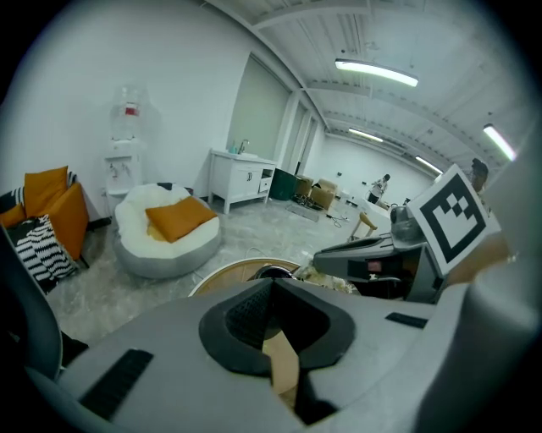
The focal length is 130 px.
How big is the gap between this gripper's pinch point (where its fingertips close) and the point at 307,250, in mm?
1346

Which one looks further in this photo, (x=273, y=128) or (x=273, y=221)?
(x=273, y=128)

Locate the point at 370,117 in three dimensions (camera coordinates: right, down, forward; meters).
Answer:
(2.535, -2.481, 2.244)

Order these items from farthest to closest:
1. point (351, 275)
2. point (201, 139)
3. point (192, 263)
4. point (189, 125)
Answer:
point (201, 139) → point (189, 125) → point (192, 263) → point (351, 275)

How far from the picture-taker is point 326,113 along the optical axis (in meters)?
2.923

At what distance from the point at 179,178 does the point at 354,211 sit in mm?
4288

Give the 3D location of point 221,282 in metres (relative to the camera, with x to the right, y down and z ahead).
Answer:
(-0.173, 0.236, 0.404)

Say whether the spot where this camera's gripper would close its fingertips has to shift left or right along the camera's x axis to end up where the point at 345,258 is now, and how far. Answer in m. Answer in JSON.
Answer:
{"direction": "right", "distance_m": 0.068}

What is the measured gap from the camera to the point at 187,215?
0.947 m

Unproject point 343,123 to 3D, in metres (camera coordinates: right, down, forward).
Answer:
(2.103, -2.676, 2.896)

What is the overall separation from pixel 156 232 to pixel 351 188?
17.007ft

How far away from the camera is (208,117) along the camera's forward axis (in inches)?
46.60

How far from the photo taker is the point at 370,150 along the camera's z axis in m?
3.405

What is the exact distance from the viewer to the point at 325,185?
2.947 meters

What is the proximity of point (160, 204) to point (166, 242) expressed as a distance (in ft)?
1.340

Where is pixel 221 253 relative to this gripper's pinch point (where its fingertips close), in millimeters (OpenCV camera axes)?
(-420, 266, 897)

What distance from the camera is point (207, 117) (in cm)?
118.1

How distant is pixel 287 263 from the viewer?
0.562m

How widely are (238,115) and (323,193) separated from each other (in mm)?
2265

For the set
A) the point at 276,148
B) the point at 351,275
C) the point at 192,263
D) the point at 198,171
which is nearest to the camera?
the point at 351,275

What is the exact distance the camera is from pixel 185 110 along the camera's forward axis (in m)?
0.945

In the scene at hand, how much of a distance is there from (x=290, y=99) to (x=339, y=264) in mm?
3260

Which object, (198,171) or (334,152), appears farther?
(334,152)

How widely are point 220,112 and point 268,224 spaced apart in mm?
1562

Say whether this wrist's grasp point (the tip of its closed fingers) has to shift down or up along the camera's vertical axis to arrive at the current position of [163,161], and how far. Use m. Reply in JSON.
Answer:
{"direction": "up", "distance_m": 0.621}

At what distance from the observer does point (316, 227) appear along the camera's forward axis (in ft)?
6.178
